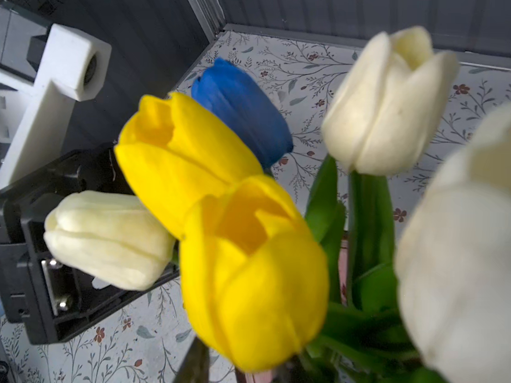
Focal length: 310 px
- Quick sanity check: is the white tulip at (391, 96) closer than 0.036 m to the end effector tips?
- no
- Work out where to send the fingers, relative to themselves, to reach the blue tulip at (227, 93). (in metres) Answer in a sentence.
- In the tool frame, the blue tulip at (227, 93) is offset from the fingertips by 0.006 m left, 0.064 m up and 0.045 m forward.
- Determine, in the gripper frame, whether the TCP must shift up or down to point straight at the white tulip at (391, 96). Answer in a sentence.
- In the tool frame, the vertical direction toward the white tulip at (391, 96) is up.
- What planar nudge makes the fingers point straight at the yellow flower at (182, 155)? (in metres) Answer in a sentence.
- In the wrist camera view, aligning the jaws with the yellow flower at (182, 155) takes a move of 0.017 m left and 0.055 m up.
